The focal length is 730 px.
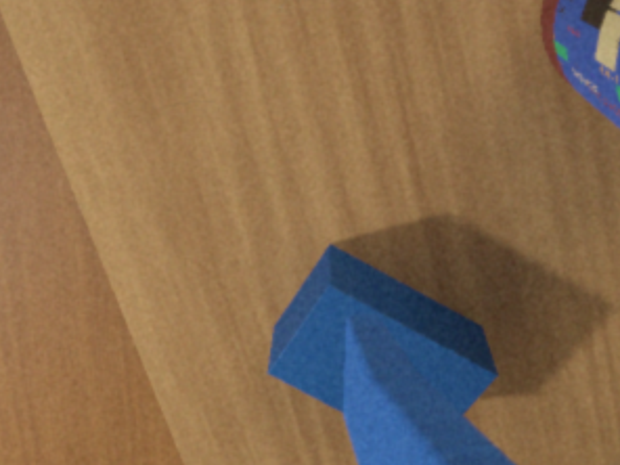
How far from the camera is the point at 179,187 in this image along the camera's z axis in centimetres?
25.4

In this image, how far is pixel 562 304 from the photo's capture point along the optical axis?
26.9 cm

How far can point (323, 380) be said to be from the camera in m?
0.252

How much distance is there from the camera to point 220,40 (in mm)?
231

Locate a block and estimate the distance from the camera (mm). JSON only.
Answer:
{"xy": [407, 315], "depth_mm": 248}

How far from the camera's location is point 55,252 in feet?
0.885

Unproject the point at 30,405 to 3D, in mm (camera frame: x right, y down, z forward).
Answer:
(-118, 73, 302)

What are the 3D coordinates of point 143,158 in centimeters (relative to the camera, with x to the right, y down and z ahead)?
(-5.8, -2.6, 24.9)

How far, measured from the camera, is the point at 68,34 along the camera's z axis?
231 millimetres

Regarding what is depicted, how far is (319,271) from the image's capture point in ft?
0.838

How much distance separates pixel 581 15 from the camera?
0.191 meters
